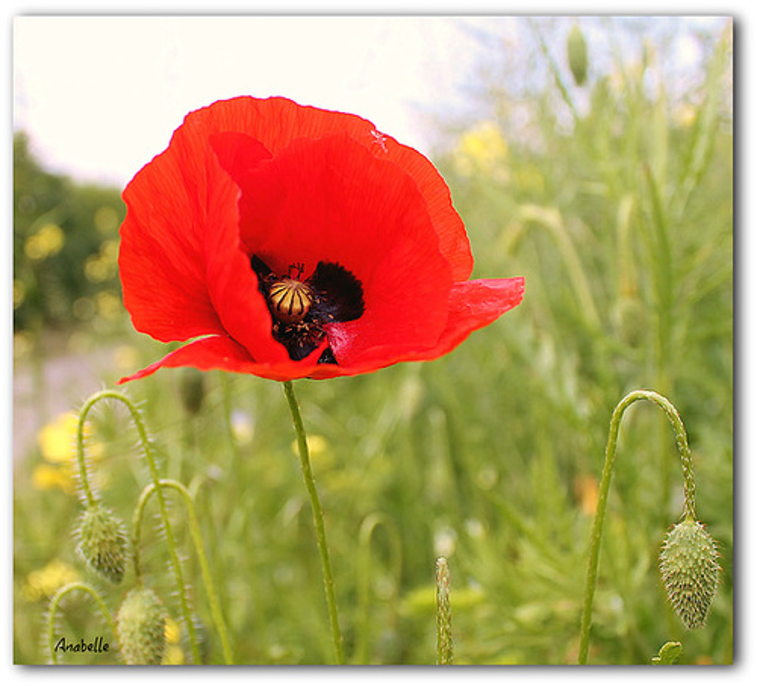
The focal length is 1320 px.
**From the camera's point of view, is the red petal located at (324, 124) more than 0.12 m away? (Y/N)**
Y.

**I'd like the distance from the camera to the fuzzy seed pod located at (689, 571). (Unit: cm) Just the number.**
24.2

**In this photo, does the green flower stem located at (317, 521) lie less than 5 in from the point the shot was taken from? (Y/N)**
N.

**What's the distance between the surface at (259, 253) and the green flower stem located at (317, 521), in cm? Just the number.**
5.9

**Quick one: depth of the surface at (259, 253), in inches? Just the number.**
10.3

